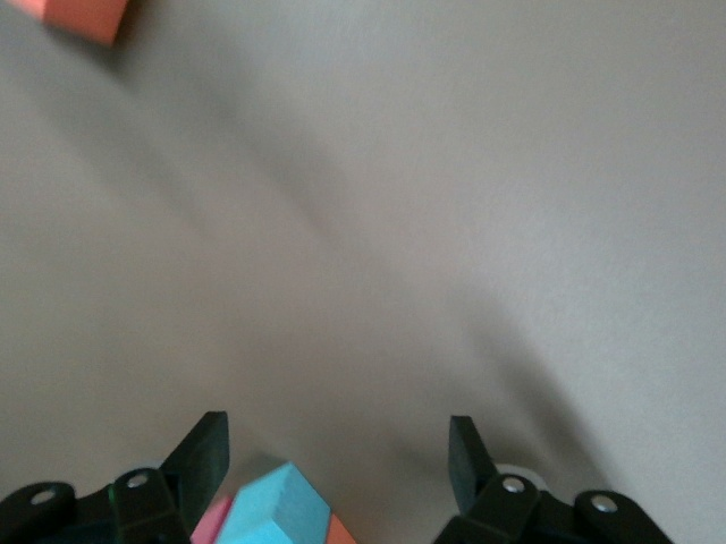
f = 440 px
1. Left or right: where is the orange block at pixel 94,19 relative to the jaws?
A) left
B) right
A
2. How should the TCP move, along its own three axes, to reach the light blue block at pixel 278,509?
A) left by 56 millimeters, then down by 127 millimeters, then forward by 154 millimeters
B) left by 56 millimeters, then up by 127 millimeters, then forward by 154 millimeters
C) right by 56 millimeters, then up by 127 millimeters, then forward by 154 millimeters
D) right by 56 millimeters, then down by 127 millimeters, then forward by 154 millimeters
A
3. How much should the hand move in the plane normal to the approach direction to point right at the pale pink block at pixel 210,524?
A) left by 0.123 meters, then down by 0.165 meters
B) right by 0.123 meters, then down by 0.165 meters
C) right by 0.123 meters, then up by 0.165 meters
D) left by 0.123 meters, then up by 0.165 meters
A
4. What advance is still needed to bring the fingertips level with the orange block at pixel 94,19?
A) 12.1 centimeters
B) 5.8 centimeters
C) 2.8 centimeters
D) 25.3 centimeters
A
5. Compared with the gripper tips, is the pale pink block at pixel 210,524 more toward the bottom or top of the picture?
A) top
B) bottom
B
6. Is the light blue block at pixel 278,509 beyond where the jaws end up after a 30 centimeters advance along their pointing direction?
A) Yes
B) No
B
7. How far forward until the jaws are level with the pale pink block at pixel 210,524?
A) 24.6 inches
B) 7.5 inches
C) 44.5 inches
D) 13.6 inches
B
